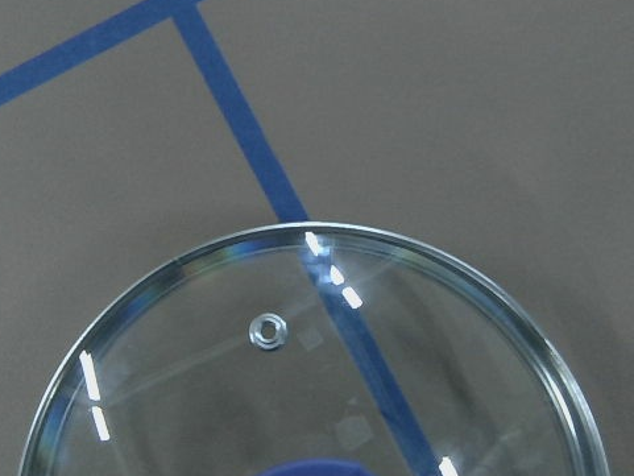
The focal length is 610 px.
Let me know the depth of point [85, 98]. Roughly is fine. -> 21 centimeters or so.
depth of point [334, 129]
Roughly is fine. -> About 22 centimeters from the camera.
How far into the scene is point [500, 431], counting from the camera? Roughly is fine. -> Around 22 centimeters.
